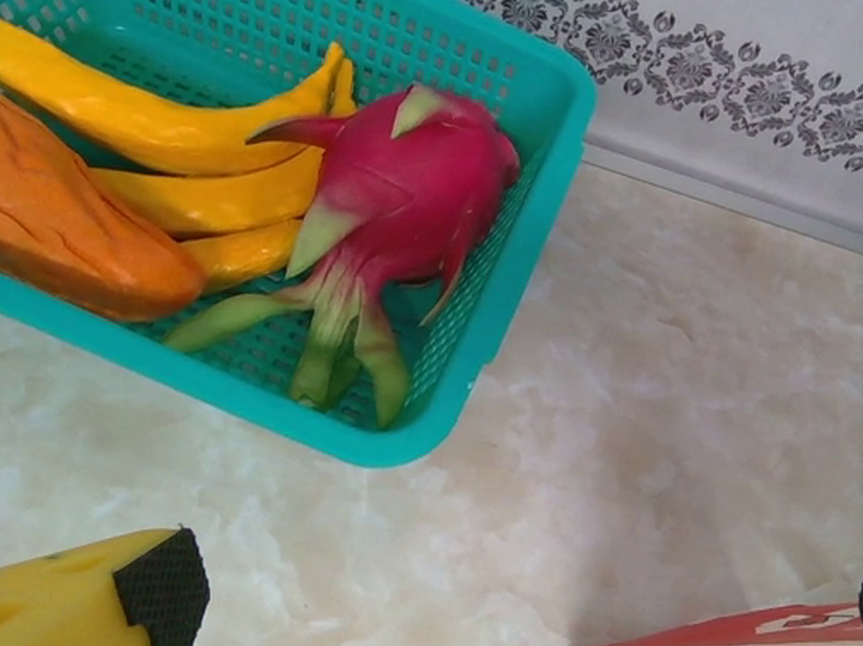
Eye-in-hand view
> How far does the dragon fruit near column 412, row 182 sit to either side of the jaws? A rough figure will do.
6 cm left.
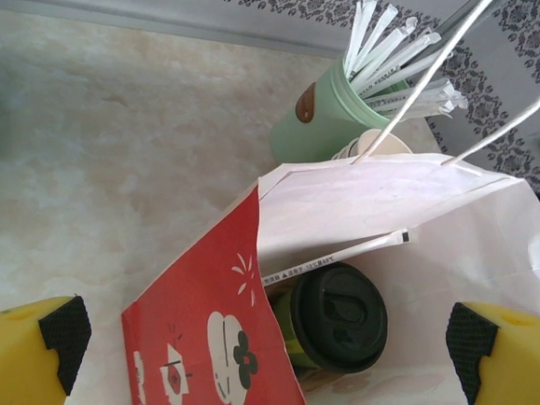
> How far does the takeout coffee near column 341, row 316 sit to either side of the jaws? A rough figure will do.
6 cm right.
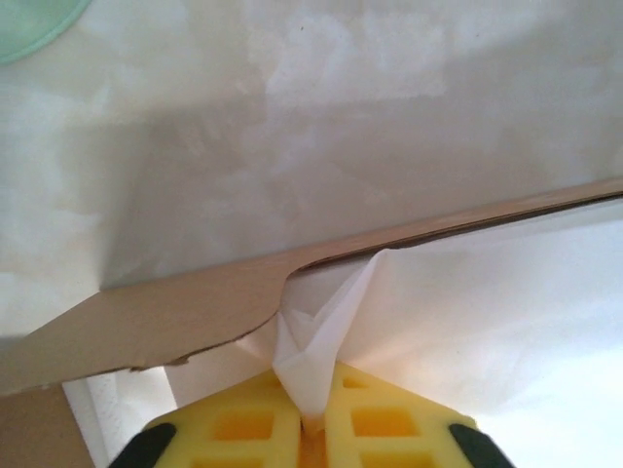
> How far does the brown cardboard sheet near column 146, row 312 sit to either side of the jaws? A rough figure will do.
4 cm left.
